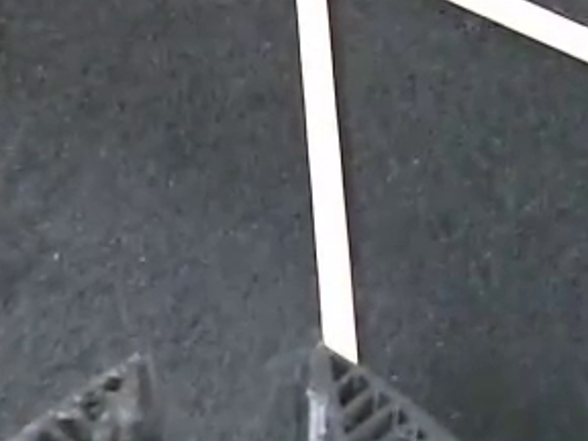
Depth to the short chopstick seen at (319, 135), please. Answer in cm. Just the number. 18.3
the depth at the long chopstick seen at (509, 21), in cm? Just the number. 19.3
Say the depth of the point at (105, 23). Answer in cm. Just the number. 18.4
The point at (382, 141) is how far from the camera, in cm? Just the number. 18.4
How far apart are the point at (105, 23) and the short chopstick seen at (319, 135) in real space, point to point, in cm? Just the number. 4.8
